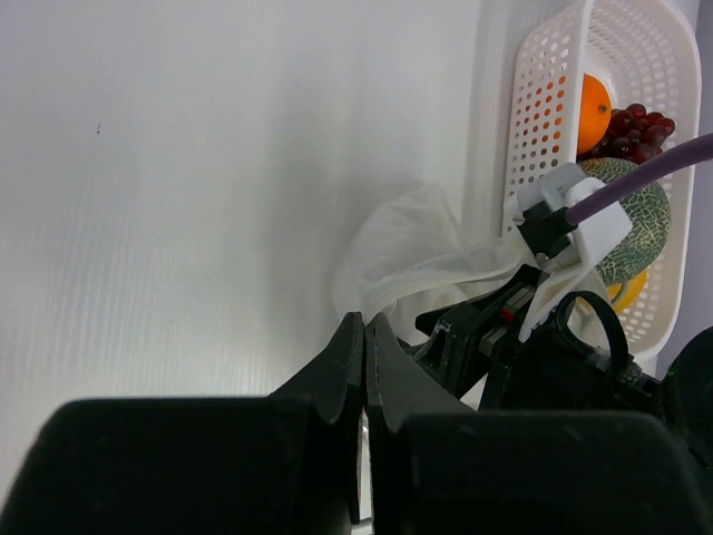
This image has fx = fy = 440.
Prompt: depth from camera for the point at column 274, row 255
Response: 30.3 cm

Prompt: Is the point at column 293, row 67 or the point at column 516, row 183 the nearer one?
Response: the point at column 293, row 67

Prompt: Work out which of the point at column 492, row 155 and the point at column 282, row 203 is closer to the camera.
Response: the point at column 282, row 203

Prompt: Measure the straight-line distance from the point at column 492, row 155 to the point at column 274, row 255.
Response: 24.1 cm

Prompt: Quick one: depth of the point at column 533, row 507?
Response: 2.9 cm

Prompt: Is the point at column 19, row 59 less than 10 cm away from where the picture was taken? Reply YES or NO.
Response: NO

Prompt: How distant is the point at column 293, row 67 from the point at column 516, row 183?
Response: 22.5 cm

